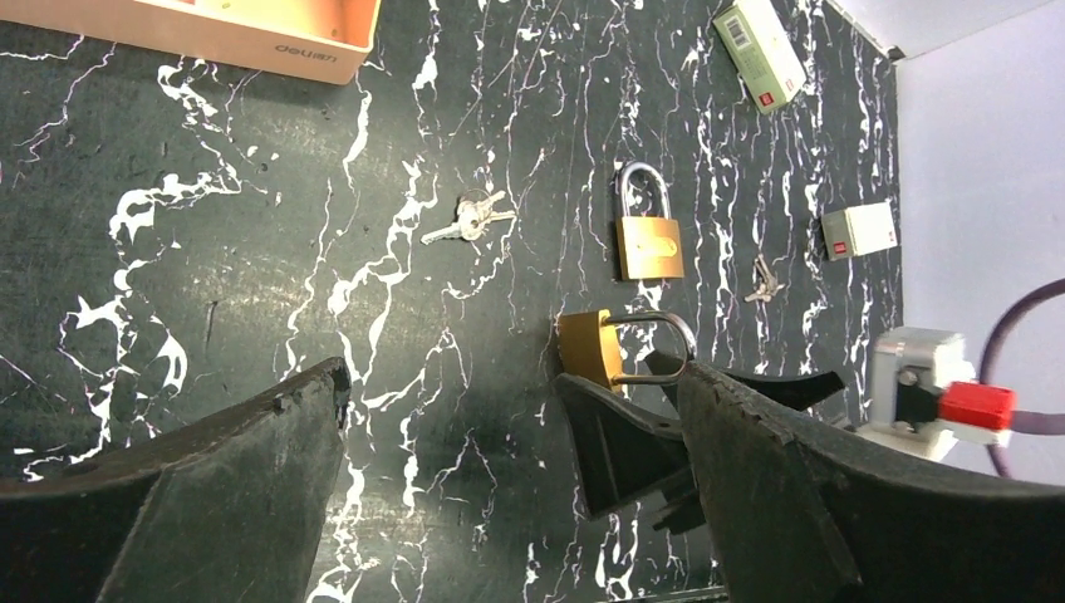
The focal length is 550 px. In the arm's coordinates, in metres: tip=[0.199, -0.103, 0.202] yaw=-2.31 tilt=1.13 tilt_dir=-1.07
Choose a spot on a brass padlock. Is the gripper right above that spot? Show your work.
Brass padlock: at (648, 233)
Spot straight below the gripper: (325, 378)
Error right in the image ≈ 0.244 m
Error up in the image ≈ 0.121 m
Image right, in the arm's axes = (cos(yaw), sin(yaw)) = (cos(-2.31), sin(-2.31)) = (-0.674, -0.739)
Image up, in the arm's axes = (-sin(yaw), cos(yaw)) = (0.739, -0.674)
Move = error right × image right + error up × image up = 0.244 × (-0.674, -0.739) + 0.121 × (0.739, -0.674) = (-0.075, -0.262) m
Goal = tip + move = (0.199, -0.103) + (-0.075, -0.262) = (0.124, -0.365) m
Length of the move = √((-0.075)² + (-0.262)²) = 0.273 m
Lined up (within 0.02 m)? 0.273 ≥ 0.02, so no
